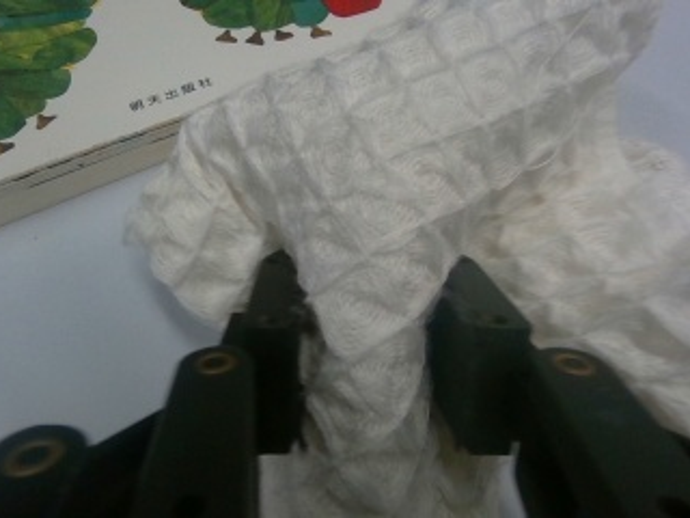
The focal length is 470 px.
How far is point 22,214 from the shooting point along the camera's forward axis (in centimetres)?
13.6

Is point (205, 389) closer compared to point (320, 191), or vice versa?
point (205, 389)

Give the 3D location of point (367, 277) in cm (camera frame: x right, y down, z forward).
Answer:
(0.4, 0.3, 8.0)

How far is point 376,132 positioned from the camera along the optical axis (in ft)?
0.281

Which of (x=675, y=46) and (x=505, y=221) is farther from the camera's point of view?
(x=675, y=46)

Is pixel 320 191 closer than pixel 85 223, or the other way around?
pixel 320 191

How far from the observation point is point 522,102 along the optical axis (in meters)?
0.092

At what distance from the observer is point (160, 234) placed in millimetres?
99

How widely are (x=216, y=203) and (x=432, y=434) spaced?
6.2 centimetres

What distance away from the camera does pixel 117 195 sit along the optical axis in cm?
13.9

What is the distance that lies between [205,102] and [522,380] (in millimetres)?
119

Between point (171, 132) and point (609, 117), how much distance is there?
0.389 ft

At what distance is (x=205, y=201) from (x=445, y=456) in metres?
0.068

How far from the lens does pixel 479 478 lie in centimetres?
8.2

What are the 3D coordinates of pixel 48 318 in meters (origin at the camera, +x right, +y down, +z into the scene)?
(-0.080, 0.016, 0.121)

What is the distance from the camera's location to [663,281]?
0.096 m

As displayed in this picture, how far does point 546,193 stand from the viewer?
0.112 meters

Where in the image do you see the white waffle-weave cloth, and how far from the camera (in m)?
[428,160], 0.086 m
